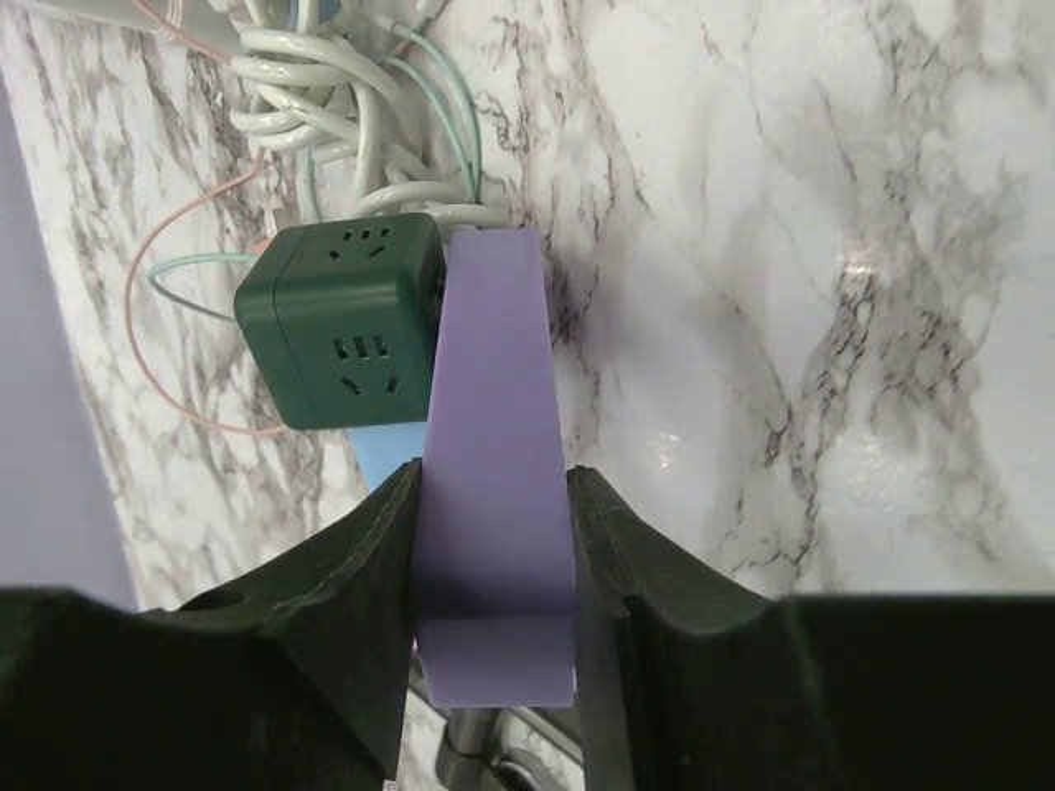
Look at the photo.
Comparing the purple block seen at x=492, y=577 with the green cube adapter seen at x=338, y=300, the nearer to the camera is the purple block.
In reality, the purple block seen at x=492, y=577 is 30 mm wide.
